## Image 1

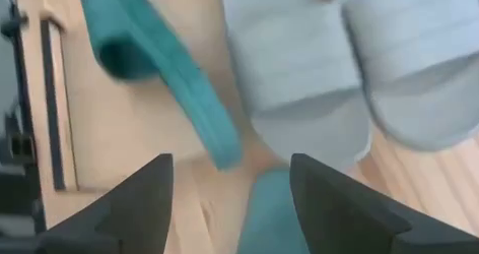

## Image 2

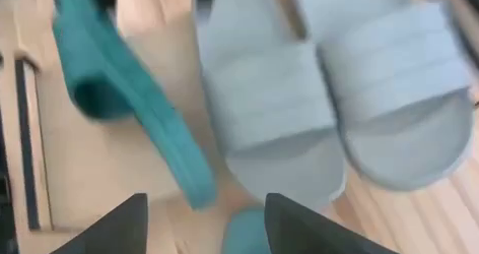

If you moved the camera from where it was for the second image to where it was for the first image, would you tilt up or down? down
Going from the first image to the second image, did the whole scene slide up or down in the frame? down
